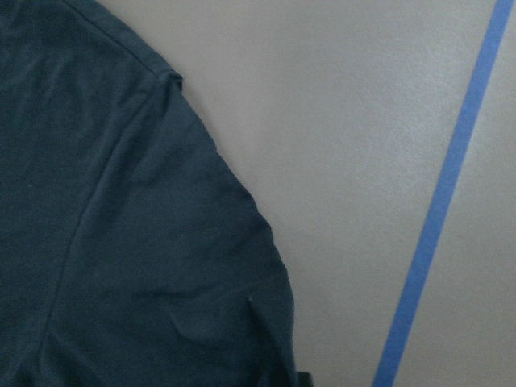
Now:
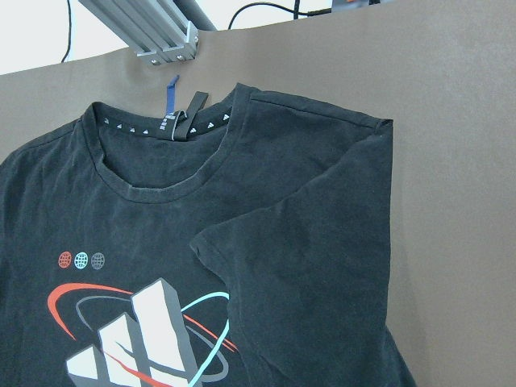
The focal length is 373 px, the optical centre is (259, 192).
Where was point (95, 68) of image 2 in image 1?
out of view
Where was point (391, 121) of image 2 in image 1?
[180, 78]
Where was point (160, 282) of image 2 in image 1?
out of view
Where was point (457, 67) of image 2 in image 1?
[287, 43]
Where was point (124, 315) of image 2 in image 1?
out of view
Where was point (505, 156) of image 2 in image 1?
[285, 169]
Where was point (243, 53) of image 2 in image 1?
out of view
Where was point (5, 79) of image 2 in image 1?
out of view
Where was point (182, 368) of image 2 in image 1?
out of view
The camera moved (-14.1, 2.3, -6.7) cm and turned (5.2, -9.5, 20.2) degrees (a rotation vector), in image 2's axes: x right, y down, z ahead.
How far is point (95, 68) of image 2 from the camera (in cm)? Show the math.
In image 1: out of view, so can't triangulate
Estimated depth ≈ 46.3 cm
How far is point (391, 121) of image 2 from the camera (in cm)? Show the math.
In image 1: (180, 78)
Lens distortion: small
Without the rotation = (180, 78) rotated by (-5.2, 9.5, -20.2) degrees = (216, 138)
Parallax in x = 216 - 391 = -175 px
Pixels from centre = 216 - 259 = -43 px
Depth = (focal length * move right - pixels from centre * move ahead) / parallax = (373 * (-14.1) - (-43) * (-6.7)) / (-175) = (-5259.3 - 288.1) / (-175) = -5547.4 / (-175) = 31.7 cm
